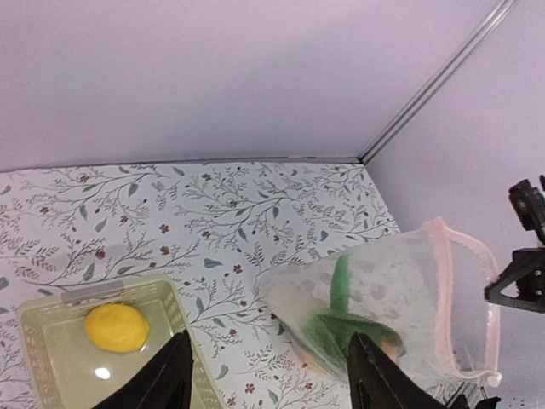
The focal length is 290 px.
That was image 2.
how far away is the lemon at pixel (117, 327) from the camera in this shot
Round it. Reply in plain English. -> The lemon at pixel (117, 327) has a depth from the camera of 30 centimeters.
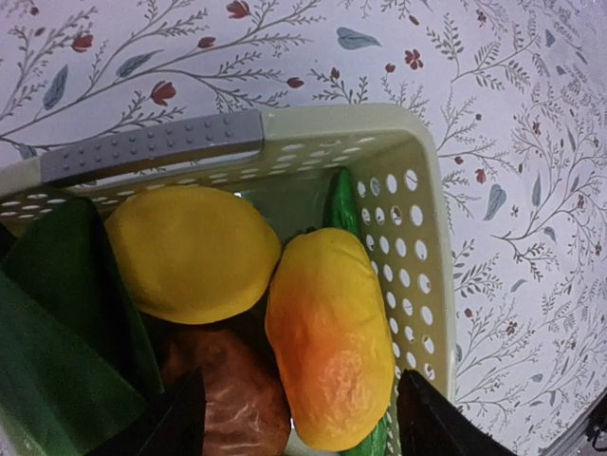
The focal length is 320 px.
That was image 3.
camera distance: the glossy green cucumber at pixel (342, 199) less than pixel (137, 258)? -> Nope.
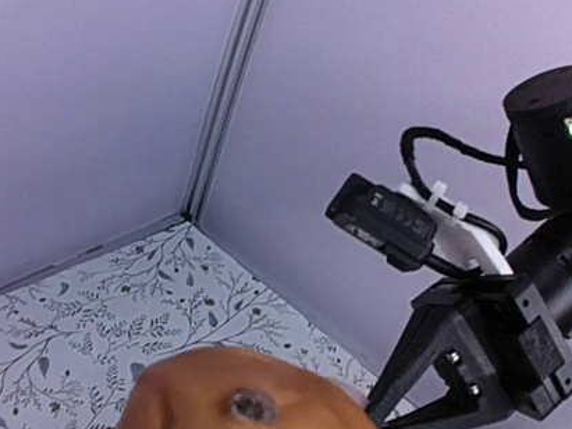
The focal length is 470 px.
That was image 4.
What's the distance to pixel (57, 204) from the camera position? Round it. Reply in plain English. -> As far as I can tell, pixel (57, 204) is 60 centimeters from the camera.
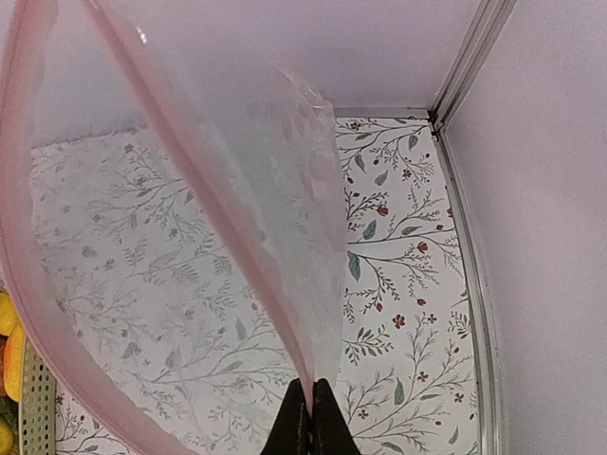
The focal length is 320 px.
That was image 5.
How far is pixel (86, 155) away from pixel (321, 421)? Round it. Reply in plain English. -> The straight-line distance between pixel (86, 155) and pixel (321, 421) is 57 centimeters.
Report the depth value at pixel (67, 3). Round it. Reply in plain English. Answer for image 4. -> Pixel (67, 3) lies at roughly 45 centimeters from the camera.
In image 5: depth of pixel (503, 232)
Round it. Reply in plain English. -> The distance from the camera to pixel (503, 232) is 38 centimeters.
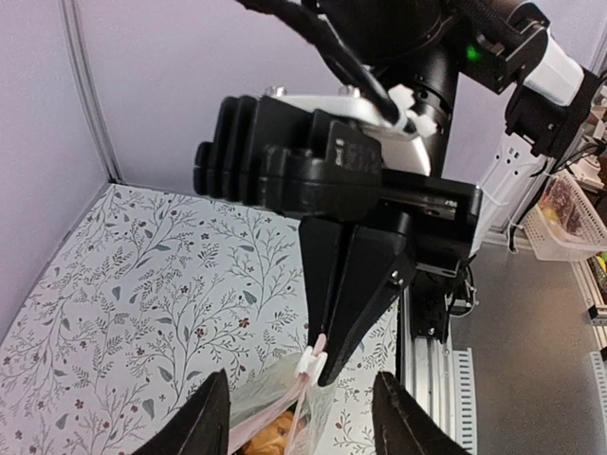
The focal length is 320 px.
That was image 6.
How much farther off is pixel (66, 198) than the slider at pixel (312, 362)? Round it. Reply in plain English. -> How much farther pixel (66, 198) is than the slider at pixel (312, 362) from the camera: 48 centimeters.
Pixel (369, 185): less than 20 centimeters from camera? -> Yep.
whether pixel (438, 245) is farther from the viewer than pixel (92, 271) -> Nope.
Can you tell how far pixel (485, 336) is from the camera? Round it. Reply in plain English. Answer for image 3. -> Pixel (485, 336) sits 23 centimeters from the camera.
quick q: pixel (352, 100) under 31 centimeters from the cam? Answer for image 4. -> Nope.
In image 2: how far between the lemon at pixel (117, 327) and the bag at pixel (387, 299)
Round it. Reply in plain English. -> The distance of the lemon at pixel (117, 327) from the bag at pixel (387, 299) is about 31 centimeters.
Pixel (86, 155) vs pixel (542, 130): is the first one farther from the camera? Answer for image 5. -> Yep.
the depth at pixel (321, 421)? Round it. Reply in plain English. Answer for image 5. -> The camera sees pixel (321, 421) at a depth of 7 centimeters.
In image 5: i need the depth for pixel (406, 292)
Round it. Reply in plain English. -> From the lens, pixel (406, 292) is about 40 centimeters away.
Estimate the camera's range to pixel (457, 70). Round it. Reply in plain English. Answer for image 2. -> Pixel (457, 70) is at a depth of 60 centimeters.
